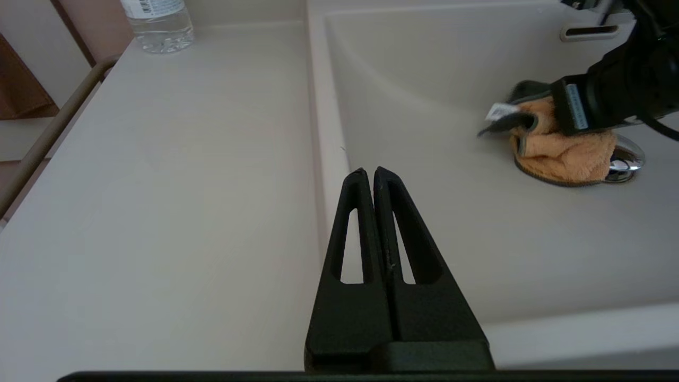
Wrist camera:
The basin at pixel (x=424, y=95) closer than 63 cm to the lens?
yep
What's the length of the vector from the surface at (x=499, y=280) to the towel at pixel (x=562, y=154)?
I'd say 15.0 cm.
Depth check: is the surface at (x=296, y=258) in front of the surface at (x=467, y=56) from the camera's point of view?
yep
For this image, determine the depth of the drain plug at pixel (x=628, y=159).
Its depth is about 35.5 cm.
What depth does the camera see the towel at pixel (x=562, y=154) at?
33.5 cm from the camera.
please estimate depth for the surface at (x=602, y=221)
32.3 cm, roughly.
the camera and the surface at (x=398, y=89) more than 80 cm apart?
nope
